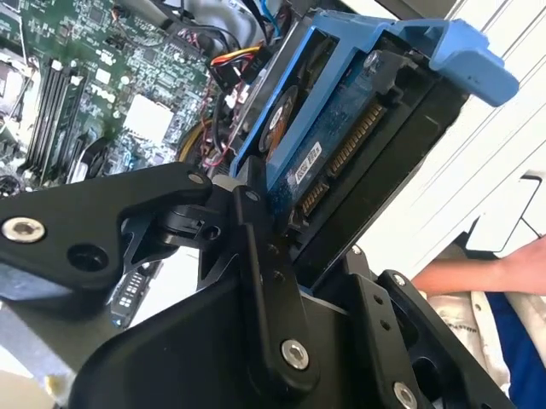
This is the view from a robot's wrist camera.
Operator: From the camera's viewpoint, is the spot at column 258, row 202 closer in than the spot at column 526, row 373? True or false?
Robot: true
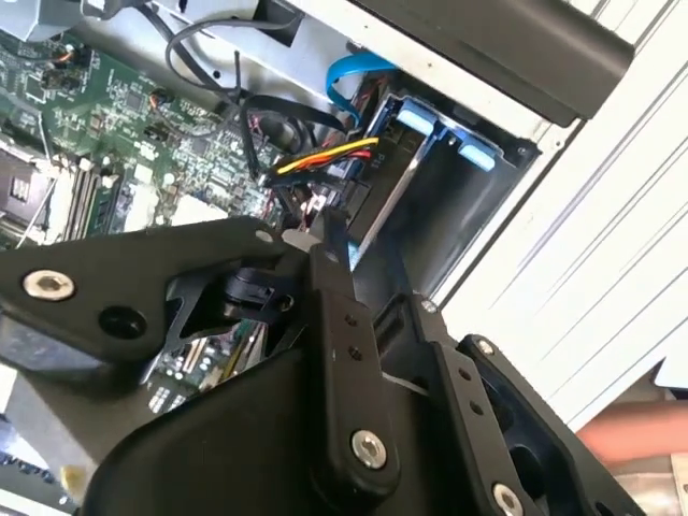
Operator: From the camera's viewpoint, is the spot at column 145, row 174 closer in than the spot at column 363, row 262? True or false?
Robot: false
